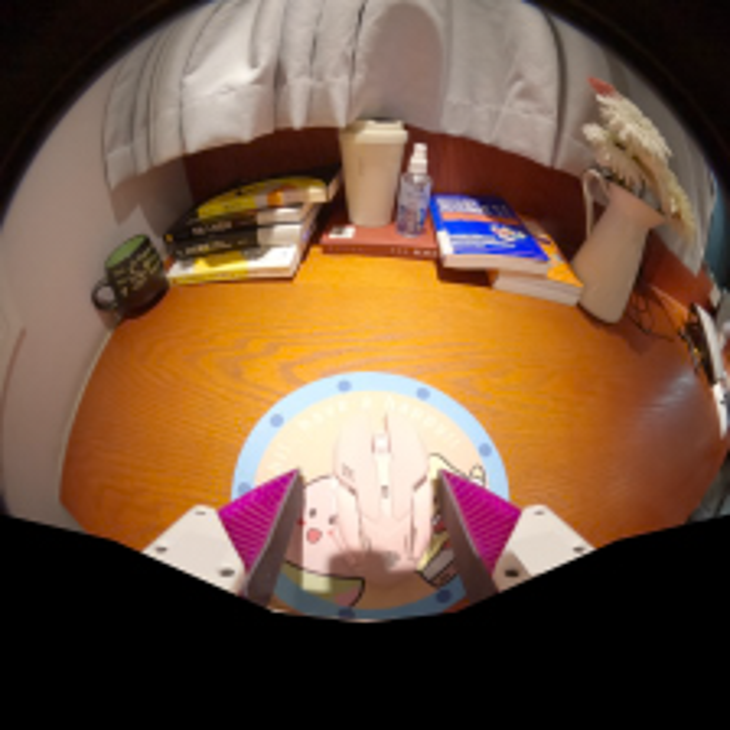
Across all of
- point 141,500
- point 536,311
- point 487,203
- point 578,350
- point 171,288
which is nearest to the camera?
point 141,500

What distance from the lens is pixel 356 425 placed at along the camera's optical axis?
0.204m

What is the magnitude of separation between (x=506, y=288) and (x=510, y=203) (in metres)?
0.234

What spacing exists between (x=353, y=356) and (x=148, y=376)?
24.2 centimetres

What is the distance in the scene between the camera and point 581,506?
0.582 feet

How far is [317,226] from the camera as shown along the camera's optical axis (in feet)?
1.354

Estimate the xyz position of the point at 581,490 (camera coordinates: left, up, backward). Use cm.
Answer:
(-20.4, -11.9, -18.7)

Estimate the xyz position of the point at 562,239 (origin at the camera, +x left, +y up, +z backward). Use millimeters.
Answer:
(-415, 263, -450)

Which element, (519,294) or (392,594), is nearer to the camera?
(392,594)

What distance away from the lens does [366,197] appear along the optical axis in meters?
0.343

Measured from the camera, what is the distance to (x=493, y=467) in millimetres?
207

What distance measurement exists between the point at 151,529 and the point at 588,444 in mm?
427

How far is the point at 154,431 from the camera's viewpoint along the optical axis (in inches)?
8.65

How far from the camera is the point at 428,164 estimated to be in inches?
15.34

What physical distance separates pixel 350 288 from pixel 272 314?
0.322ft

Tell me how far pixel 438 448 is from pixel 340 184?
15.32 inches

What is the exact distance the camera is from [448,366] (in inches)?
10.62

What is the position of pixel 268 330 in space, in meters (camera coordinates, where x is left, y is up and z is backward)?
(0.105, 0.036, -0.296)

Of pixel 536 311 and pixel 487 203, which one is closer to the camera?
pixel 536 311

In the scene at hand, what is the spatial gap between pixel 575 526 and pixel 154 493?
0.382 m

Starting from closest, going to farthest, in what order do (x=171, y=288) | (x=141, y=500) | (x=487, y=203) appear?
(x=141, y=500), (x=171, y=288), (x=487, y=203)

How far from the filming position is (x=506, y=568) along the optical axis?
6.4 cm

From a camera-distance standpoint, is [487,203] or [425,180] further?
[487,203]
